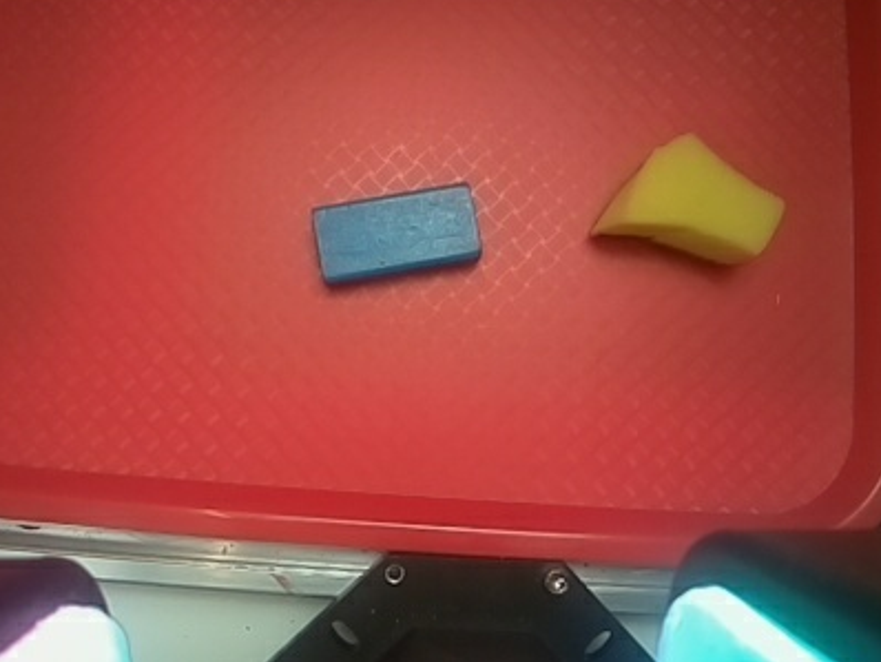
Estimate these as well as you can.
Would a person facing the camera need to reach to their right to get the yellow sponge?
no

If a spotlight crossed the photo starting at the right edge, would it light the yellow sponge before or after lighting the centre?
before

